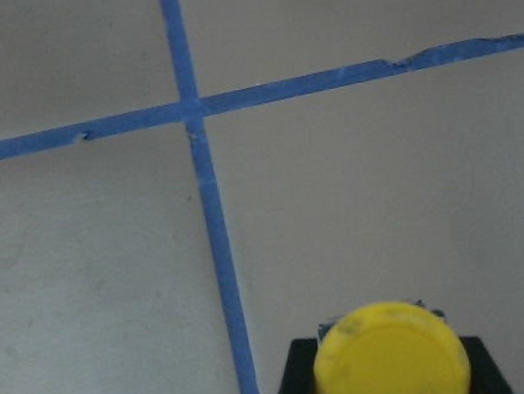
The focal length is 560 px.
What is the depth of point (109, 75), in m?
0.294
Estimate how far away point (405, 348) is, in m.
0.137
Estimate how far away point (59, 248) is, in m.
0.295
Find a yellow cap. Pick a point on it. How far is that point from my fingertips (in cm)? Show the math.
Where the fingertips would meet: at (385, 371), depth ≈ 16.0 cm
Yellow cap: at (391, 363), depth ≈ 13.6 cm
Forward = object depth - fingertip depth = 13.6 - 16.0 = -2.4 cm
Right of the fingertips ≈ 0.0 cm
Down from the fingertips ≈ -1.1 cm
Straight-line distance = √(forward² + right² + down²) = √((-2.4)² + 0.0² + (-1.1)²) = 2.6 cm
